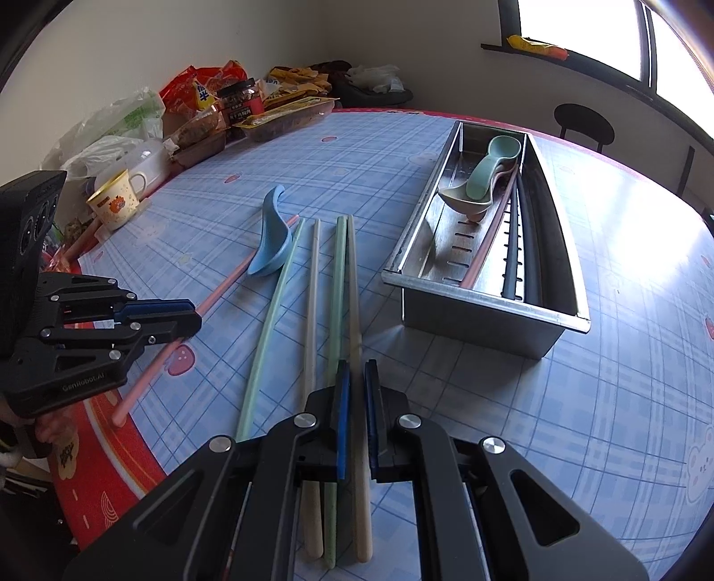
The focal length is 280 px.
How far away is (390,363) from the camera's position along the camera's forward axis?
0.136 m

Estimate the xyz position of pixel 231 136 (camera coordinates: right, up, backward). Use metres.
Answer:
(-0.286, 0.372, -0.509)

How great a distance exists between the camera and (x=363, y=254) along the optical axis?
0.629 feet

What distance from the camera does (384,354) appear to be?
140mm

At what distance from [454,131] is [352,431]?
0.949ft

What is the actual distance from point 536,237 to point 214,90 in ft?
2.913

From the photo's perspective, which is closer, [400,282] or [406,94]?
[400,282]

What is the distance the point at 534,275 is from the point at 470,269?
0.045m

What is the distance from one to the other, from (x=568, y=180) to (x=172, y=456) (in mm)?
449

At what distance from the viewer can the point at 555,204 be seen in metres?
0.139

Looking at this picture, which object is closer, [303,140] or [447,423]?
[447,423]

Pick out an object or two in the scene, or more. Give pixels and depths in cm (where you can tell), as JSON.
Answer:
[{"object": "beige chopstick", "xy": [355, 313], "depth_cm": 15.7}, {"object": "steel tray", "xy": [482, 309], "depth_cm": 11.1}, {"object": "pink chopstick", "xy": [223, 286], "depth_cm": 19.1}, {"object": "yellow mug", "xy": [116, 201]}, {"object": "jar", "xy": [241, 103], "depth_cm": 46.2}]

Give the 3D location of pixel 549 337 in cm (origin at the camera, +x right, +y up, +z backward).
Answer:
(9.0, -1.9, -10.4)

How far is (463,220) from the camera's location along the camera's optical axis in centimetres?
20.1

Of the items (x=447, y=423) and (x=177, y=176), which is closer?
(x=447, y=423)

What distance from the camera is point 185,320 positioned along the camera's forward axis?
0.156 m

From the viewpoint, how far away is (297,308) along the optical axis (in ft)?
0.552

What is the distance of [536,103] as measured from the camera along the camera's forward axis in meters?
0.717
